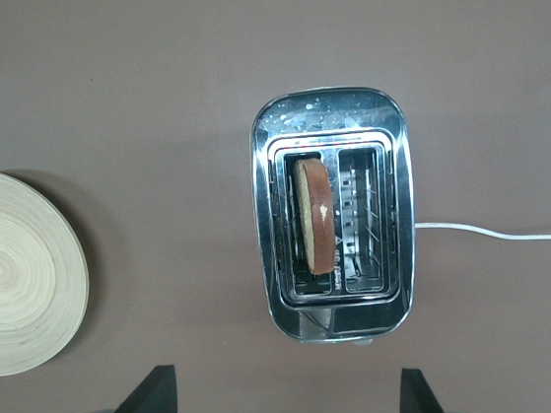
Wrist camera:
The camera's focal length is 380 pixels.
I need to know whether the bread at <315, 217> is less than 80 millimeters from the hand's fingertips. Return JSON.
Answer: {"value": false}
Tell me whether the toaster at <333, 148> is left or right of the end effector. Return JSON.
Answer: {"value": "right"}
Give the along-axis distance from the fingertip plane to the toaster at <333, 148>. Report lengths in mm. Roughly is fine. Return JSON.
Answer: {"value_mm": 211}
End effector frame, image vertical: up or down toward the toaster at <333, 148>? Return JSON.
Answer: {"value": "up"}
